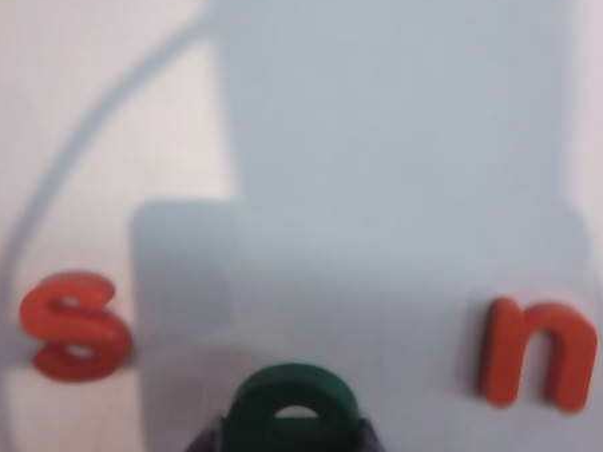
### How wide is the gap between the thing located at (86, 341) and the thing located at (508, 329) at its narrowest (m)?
0.07

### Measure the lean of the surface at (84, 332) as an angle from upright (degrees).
89

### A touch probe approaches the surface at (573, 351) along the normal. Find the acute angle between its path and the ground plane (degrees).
85

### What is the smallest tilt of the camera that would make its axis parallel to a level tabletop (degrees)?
72

